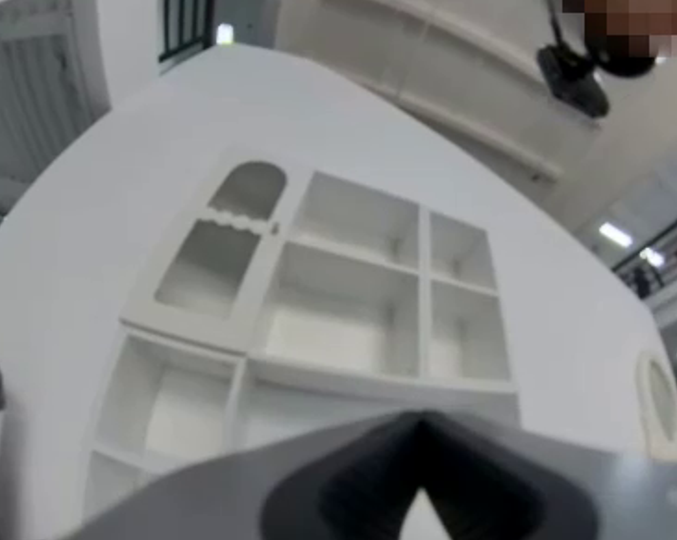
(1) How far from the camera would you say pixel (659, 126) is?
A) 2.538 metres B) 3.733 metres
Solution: A
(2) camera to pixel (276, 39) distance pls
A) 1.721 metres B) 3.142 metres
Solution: B
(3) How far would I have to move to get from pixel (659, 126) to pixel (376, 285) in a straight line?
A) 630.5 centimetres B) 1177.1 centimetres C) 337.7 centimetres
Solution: A
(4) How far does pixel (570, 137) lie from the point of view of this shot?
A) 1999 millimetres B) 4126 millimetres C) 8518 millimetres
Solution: B
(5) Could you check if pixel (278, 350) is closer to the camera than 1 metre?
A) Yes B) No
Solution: A
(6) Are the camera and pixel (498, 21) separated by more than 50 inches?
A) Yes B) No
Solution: A
